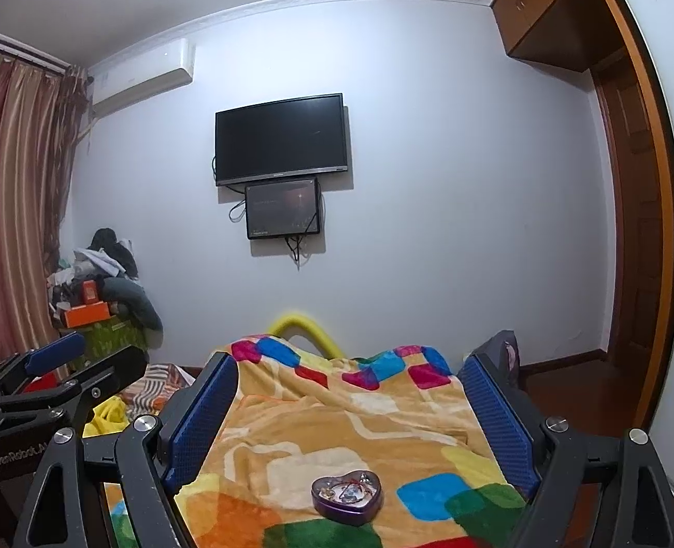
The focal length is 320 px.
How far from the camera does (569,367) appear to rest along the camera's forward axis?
1688 mm

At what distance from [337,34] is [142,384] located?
2092 millimetres

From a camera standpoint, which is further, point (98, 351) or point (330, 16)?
point (330, 16)

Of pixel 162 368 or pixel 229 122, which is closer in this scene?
pixel 162 368

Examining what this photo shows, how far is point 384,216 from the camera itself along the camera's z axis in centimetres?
165.0

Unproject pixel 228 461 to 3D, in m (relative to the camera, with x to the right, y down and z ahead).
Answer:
(-0.193, 0.328, 0.471)

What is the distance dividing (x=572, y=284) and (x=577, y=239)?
29.1 centimetres

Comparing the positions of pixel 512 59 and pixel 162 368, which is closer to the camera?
pixel 162 368

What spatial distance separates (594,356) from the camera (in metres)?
1.663

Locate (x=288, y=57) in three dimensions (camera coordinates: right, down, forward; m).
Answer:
(-0.296, -1.270, 1.562)

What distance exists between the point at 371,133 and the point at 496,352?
4.349 ft

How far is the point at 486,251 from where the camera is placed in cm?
163.6

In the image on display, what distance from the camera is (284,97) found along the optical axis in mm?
1598

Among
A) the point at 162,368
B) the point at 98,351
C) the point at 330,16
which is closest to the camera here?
the point at 162,368

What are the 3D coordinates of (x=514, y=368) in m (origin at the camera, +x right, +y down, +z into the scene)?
(0.904, 0.486, 1.404)

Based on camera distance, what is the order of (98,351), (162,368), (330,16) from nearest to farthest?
(162,368) → (98,351) → (330,16)

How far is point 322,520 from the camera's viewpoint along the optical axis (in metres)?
0.345

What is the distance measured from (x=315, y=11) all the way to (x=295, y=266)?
5.322 feet

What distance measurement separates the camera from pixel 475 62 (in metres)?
1.491

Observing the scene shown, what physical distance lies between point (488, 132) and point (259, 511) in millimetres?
1915

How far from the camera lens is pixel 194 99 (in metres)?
1.628

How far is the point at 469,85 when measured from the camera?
151.6 cm

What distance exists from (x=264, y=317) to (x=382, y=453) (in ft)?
4.457
